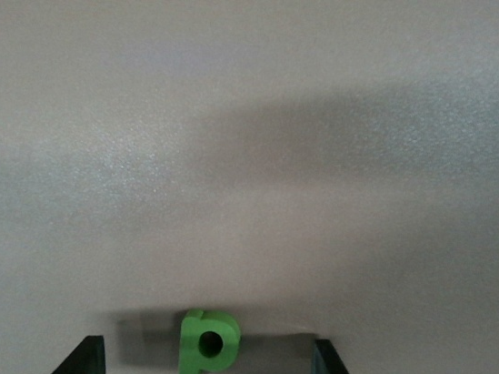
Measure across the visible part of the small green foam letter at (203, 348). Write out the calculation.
Real span ≈ 2.4 cm
Endpoints: (180, 347), (237, 350)
Span in pixels = √((237 − 180)² + (350 − 347)²) = 57 px
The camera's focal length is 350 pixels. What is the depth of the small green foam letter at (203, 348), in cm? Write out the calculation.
Depth = focal length × real span / span in pixels = 350 × 2.4 / 57 = 14.7 cm
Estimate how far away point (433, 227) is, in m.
0.135
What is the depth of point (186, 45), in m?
0.131
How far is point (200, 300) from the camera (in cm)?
15.0
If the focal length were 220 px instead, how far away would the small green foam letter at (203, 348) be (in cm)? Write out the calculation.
Depth = focal length × real span / span in pixels = 220 × 2.4 / 57 = 9.3 cm
